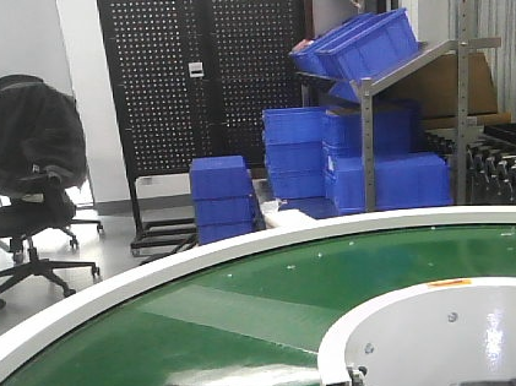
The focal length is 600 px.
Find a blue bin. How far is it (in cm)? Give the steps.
Position in the image: (371, 49)
Edge pixels: (327, 73), (410, 28)
Size in pixels = √((410 - 327)² + (73 - 28)²) = 94 px
Physical size ≈ 41.4 cm
Distance from the camera = focal length × physical size / size in pixels = 600 × 41.4 / 94 = 264.3 cm
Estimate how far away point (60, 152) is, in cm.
348.3
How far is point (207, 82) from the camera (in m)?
4.228
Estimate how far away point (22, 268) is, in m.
3.634
